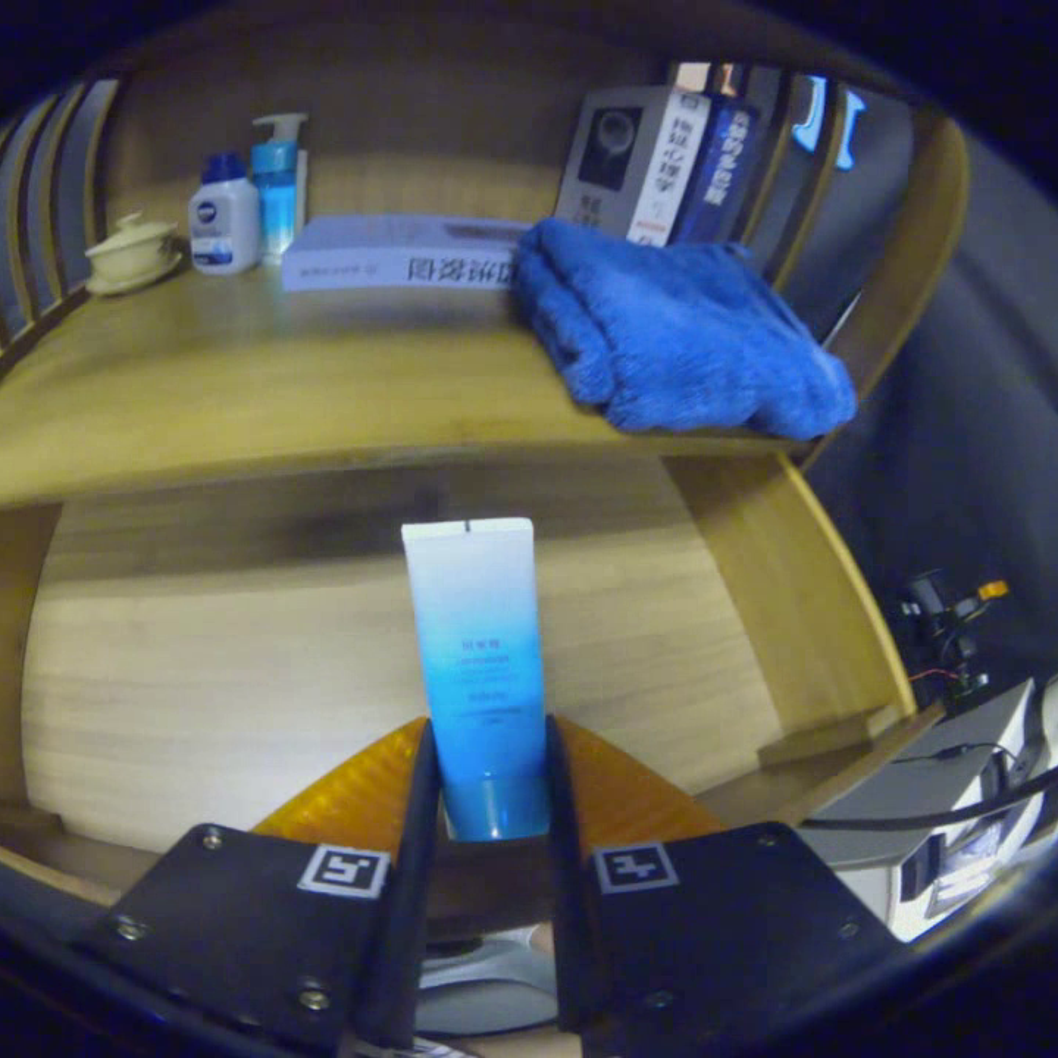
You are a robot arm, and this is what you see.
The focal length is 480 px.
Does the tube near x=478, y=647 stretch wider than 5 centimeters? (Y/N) N
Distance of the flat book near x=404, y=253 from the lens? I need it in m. Approximately 0.251 meters.
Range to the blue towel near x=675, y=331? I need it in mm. 172 millimeters, roughly.
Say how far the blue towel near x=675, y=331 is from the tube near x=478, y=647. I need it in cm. They're about 16.2 centimeters apart.
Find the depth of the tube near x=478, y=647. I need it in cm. Roughly 13.1 centimeters from the viewpoint.
